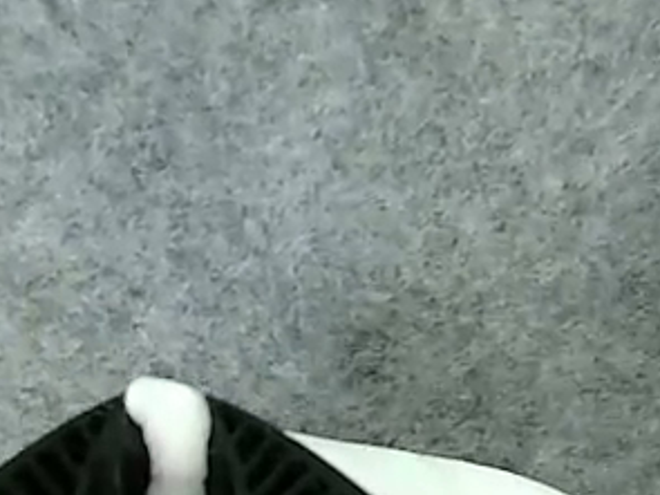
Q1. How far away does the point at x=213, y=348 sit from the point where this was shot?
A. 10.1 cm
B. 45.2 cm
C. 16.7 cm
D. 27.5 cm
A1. C. 16.7 cm

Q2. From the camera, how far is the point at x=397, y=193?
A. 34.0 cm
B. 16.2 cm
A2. B. 16.2 cm

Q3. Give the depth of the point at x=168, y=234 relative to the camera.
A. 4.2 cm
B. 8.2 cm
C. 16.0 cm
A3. C. 16.0 cm

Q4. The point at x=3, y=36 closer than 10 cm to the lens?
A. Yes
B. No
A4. B. No

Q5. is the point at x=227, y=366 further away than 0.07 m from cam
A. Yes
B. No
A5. A. Yes

